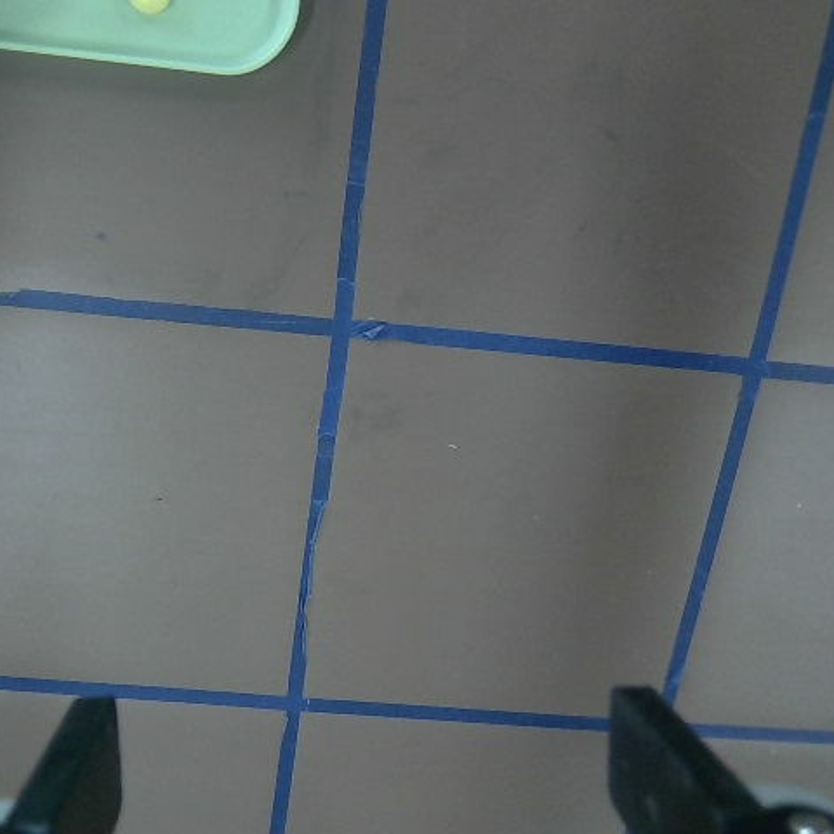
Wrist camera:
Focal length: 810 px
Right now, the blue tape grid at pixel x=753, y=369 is 394 millimetres from the gripper tips.
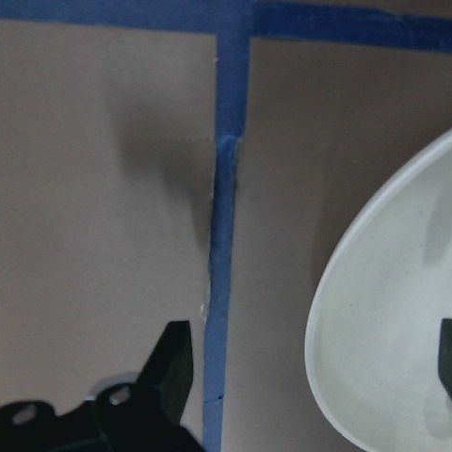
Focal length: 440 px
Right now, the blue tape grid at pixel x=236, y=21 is 106 millimetres from the gripper tips.
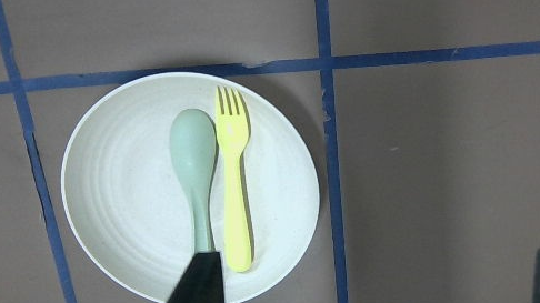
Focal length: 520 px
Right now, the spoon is 276 millimetres from the gripper tips.
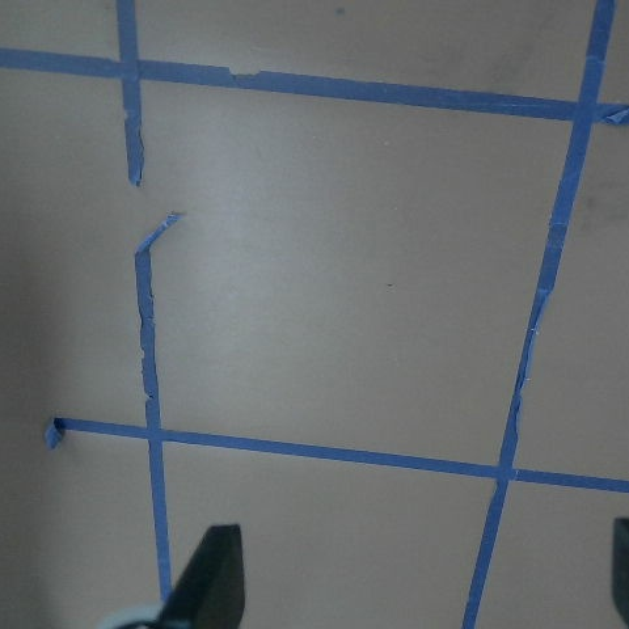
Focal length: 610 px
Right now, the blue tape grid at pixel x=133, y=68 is 289 millimetres from the gripper tips.
